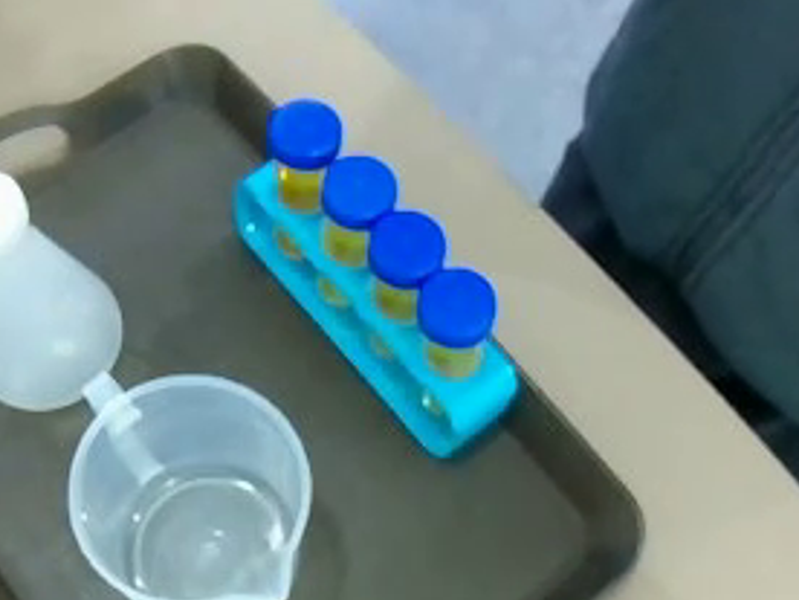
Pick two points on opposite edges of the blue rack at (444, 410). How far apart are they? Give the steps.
Physical size ~ 17.3 cm
Opposite edges: (244, 181), (488, 425)
Size in pixels = sqrt((488 - 244)**2 + (425 - 181)**2) = 345 px
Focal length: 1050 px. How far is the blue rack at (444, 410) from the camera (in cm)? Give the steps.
Depth = focal length * physical size / size in pixels = 1050 * 17.3 / 345 = 52.7 cm
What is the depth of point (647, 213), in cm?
58.3
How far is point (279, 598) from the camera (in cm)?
38.9
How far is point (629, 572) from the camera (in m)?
0.48
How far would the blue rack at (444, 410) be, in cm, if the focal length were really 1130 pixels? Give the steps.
Depth = focal length * physical size / size in pixels = 1130 * 17.3 / 345 = 56.7 cm
